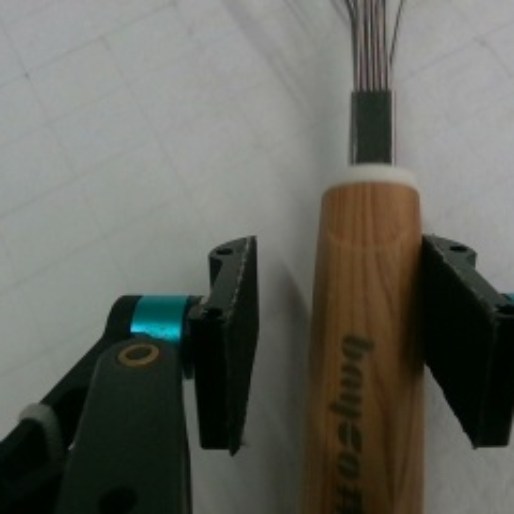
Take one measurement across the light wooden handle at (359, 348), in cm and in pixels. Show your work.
Physical size ≈ 1.9 cm
Edge pixels: (311, 348), (418, 348)
Apparent size = 418 − 311 = 107 px
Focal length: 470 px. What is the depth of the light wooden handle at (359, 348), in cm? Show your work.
Depth = focal length × physical size ÷ apparent size = 470 × 1.9 ÷ 107 = 8.3 cm
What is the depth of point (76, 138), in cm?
12.6
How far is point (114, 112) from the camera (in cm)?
12.8
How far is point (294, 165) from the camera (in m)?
0.12
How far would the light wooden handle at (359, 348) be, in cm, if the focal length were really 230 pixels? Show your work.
Depth = focal length × physical size ÷ apparent size = 230 × 1.9 ÷ 107 = 4.1 cm
